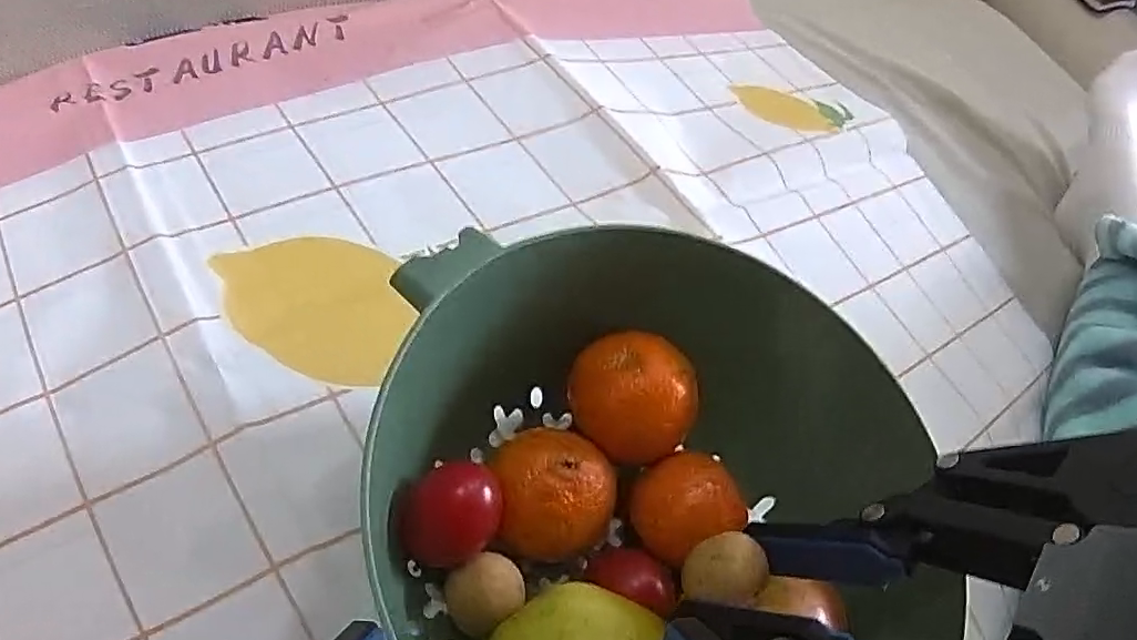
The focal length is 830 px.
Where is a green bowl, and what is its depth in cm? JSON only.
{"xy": [810, 424], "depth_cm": 29.5}
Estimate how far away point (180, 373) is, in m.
0.28
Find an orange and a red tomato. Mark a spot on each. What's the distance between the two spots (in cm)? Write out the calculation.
Orange: pixel (632, 384), depth ≈ 27.1 cm
Red tomato: pixel (453, 504), depth ≈ 25.1 cm
Gap across the image ≈ 6.8 cm
Depth gap = 27.1 − 25.1 = 2.0 cm
Straight-line distance = √(gap across the image² + depth gap²) = √(6.8² + 2.0²) = 7.1 cm
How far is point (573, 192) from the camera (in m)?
0.38
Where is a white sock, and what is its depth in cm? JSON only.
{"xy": [1113, 179], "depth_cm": 52.3}
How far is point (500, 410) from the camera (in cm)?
29.9
